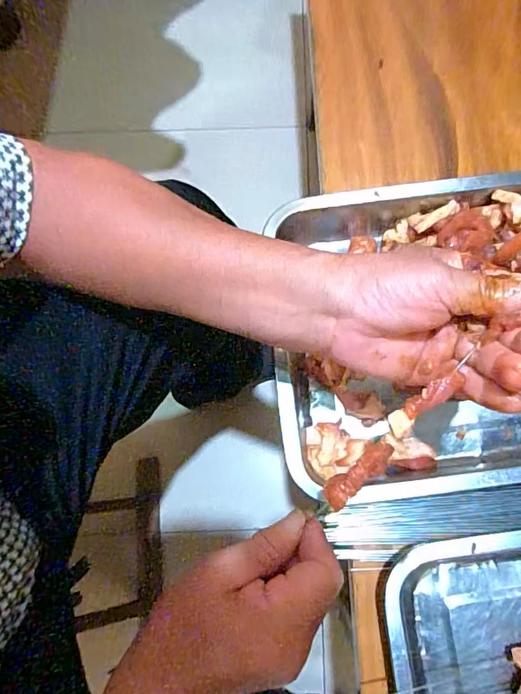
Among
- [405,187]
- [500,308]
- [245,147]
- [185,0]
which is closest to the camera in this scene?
[500,308]

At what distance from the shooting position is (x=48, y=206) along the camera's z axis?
0.291m

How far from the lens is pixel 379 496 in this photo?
323 millimetres

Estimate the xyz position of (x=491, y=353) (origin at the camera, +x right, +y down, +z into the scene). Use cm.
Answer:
(13.0, 0.4, 23.3)

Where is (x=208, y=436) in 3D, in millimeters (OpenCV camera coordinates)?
(-81, 161, 792)

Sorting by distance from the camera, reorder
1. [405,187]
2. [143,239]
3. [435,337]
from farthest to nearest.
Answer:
[405,187], [143,239], [435,337]

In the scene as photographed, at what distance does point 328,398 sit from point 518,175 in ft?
0.869

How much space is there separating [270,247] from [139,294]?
90mm

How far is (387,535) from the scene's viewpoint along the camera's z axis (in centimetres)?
33.8

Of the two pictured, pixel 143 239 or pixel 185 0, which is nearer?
pixel 143 239

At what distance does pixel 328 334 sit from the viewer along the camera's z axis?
25.0 centimetres

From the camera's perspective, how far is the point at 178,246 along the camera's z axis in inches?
10.79

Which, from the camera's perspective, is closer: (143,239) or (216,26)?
(143,239)

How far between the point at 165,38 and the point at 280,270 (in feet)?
3.401

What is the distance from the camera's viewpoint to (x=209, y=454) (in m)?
0.782

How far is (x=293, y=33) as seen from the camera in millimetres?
1069

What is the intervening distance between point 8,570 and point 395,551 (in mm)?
288

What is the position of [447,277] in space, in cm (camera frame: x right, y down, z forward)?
(10.0, -3.6, 22.6)

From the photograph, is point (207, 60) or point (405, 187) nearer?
point (405, 187)

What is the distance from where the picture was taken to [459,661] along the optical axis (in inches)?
12.06

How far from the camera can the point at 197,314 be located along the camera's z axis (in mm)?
285

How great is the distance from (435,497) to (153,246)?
10.81 inches

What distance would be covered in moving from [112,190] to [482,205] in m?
0.316
